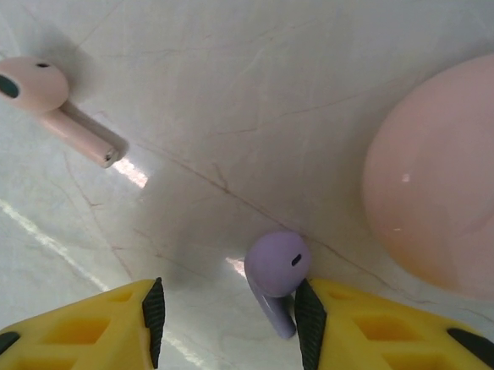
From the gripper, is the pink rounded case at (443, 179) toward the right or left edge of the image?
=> Right.
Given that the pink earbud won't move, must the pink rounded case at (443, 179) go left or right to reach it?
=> Left.
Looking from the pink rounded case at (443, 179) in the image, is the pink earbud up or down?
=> Up.
